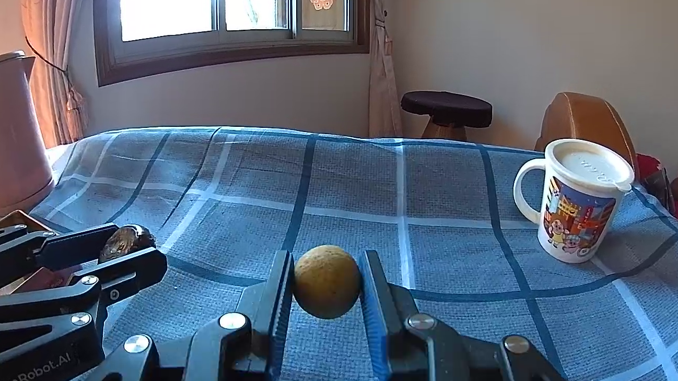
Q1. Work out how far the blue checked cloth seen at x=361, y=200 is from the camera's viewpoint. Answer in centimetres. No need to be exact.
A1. 33

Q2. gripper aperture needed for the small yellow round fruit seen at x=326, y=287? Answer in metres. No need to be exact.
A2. 0.02

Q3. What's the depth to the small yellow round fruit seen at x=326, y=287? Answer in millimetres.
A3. 103

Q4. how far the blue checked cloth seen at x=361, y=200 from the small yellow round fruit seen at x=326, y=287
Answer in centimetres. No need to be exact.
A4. 23

